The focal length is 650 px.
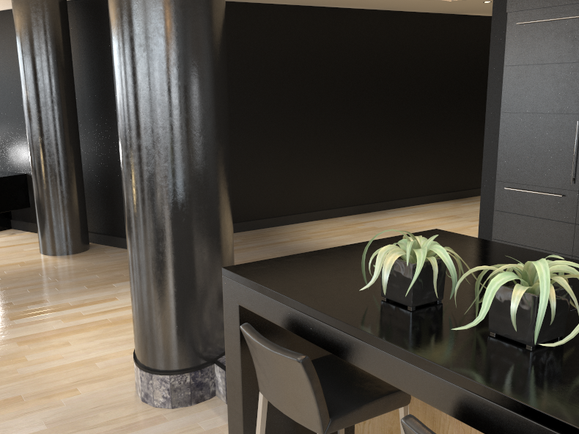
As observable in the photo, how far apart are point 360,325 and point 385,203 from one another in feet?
25.3

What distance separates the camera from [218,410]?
11.7 ft

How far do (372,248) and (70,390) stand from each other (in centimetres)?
217

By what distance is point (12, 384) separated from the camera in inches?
153

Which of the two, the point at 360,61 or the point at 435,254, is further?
the point at 360,61

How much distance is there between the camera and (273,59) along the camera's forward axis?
808 centimetres

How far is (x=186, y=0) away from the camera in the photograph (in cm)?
327

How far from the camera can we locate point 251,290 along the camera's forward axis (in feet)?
7.68

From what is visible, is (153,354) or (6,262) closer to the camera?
(153,354)

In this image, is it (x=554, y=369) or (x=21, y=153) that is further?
(x=21, y=153)

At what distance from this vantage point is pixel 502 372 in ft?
5.09

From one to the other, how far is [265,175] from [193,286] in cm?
484

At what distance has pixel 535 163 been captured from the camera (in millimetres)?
4902

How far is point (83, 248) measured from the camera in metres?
7.23

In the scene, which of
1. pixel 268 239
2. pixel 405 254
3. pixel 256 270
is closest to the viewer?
pixel 405 254

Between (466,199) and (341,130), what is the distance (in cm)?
267

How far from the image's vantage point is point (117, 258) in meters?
6.93

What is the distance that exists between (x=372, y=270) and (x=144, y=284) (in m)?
1.53

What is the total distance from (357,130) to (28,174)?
4.38 m

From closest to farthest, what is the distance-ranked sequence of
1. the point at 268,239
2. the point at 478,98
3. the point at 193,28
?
the point at 193,28, the point at 268,239, the point at 478,98

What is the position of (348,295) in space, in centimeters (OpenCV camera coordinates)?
(20, 26, 215)

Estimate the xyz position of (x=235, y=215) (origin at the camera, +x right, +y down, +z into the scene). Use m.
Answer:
(-0.68, -0.01, 8.10)

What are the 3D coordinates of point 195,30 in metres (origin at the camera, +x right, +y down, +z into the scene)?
(-0.48, -0.94, 3.33)
